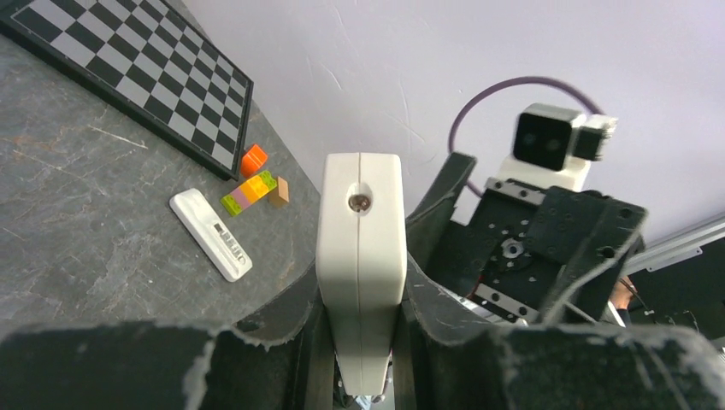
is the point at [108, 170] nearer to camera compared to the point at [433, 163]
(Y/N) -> Y.
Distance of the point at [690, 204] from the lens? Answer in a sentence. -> The depth of the point at [690, 204] is 71.8 centimetres.
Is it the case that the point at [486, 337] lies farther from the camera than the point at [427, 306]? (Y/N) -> N.
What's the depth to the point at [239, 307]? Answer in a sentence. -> The z-distance from the camera to the point at [239, 307] is 47.2 centimetres.
